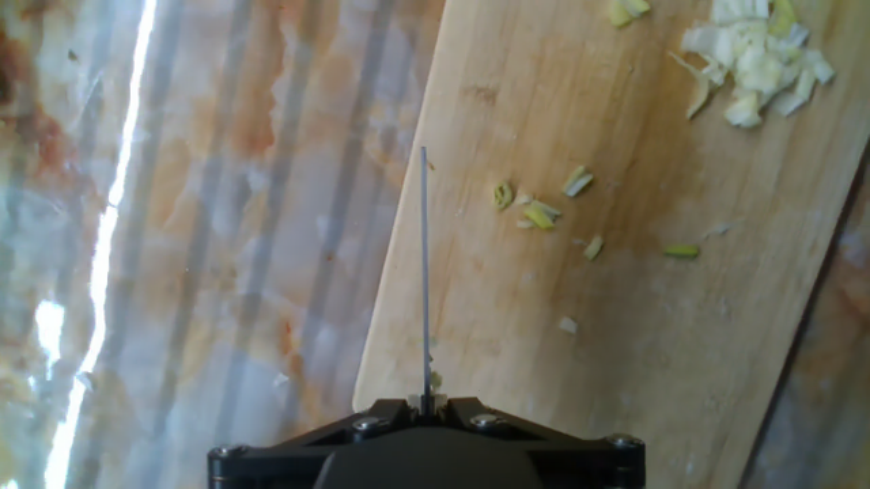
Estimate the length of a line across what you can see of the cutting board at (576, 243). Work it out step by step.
Real size: about 21.9 cm
Opposite edges: (430, 243), (828, 243)
Apparent size = 828 - 430 = 398 px
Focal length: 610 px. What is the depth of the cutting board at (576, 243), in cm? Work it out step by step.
Depth = focal length * real size / apparent size = 610 * 21.9 / 398 = 33.6 cm
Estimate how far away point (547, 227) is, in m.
0.345
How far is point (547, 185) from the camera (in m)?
0.342
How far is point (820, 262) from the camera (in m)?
0.341
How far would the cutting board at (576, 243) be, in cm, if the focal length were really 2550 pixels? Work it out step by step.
Depth = focal length * real size / apparent size = 2550 * 21.9 / 398 = 140.3 cm
